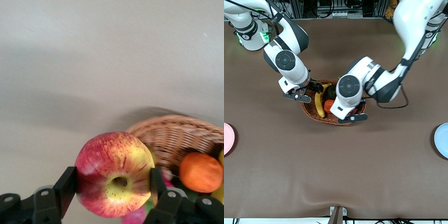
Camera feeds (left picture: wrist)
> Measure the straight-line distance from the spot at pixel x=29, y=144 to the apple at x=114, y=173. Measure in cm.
Estimated: 32.6cm.
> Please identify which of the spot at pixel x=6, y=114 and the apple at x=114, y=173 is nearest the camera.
It looks like the apple at x=114, y=173 is nearer.
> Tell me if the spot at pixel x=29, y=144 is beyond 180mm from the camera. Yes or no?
yes
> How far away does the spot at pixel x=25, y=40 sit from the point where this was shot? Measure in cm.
I'd estimate 34.1cm.
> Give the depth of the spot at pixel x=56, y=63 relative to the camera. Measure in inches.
Roughly 13.6in from the viewpoint.
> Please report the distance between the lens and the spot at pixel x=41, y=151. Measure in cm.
About 40.9cm.
